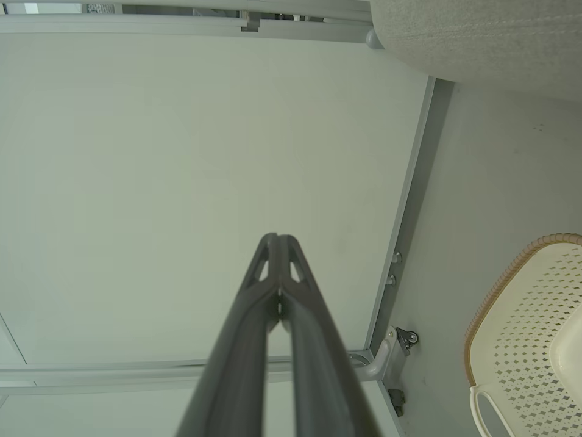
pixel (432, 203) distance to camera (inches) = 31.9
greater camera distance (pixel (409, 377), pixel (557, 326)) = pixel (409, 377)
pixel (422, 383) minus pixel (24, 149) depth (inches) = 9.4
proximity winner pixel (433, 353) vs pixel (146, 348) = pixel (433, 353)
